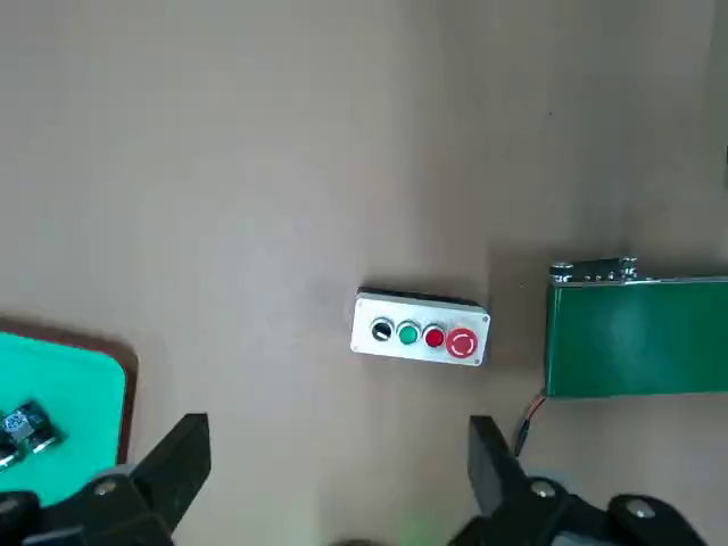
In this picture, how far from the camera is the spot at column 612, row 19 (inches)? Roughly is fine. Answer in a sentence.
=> The spot at column 612, row 19 sits 22 in from the camera.
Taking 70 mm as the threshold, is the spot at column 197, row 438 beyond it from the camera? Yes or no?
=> Yes.
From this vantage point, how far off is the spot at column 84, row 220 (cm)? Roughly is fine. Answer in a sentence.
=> In camera coordinates, the spot at column 84, row 220 has a depth of 59 cm.
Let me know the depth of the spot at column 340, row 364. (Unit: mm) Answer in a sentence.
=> The spot at column 340, row 364 lies at roughly 639 mm from the camera.
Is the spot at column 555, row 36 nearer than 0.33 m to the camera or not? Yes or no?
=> No.
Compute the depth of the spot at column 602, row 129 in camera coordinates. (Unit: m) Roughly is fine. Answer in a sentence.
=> The spot at column 602, row 129 lies at roughly 0.57 m from the camera.
